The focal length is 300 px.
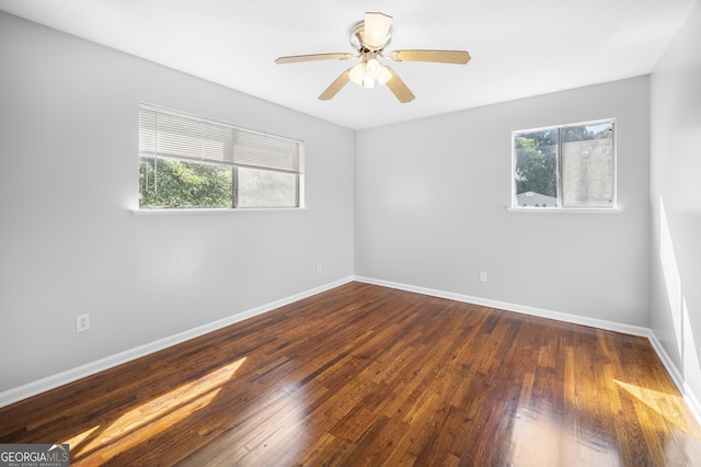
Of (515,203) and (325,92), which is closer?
(325,92)

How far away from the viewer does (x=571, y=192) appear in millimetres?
3264

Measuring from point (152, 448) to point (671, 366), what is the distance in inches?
138

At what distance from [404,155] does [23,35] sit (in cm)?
385

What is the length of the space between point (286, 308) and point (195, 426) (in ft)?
6.62

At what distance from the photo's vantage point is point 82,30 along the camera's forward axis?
2.12m

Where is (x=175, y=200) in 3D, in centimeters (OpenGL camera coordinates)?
(-164, 31, -282)

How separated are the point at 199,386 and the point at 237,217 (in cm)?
172

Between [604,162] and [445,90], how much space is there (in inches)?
70.6

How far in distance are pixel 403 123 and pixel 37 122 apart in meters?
3.86

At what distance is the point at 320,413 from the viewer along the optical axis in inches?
71.6

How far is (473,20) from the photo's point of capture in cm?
201

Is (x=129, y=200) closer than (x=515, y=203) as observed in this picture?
Yes

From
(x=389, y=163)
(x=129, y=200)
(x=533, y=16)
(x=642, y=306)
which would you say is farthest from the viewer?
(x=389, y=163)

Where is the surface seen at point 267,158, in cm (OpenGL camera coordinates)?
(-100, 91, -364)

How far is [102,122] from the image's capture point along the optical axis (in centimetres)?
230

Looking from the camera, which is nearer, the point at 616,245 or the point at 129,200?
the point at 129,200

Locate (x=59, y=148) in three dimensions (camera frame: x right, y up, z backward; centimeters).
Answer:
(-204, 60, -211)

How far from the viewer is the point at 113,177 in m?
2.37

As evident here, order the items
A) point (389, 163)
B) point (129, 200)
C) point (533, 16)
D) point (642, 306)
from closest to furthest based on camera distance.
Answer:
1. point (533, 16)
2. point (129, 200)
3. point (642, 306)
4. point (389, 163)

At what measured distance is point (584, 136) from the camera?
3.18m

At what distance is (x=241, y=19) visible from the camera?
2016mm

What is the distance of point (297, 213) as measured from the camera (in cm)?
402
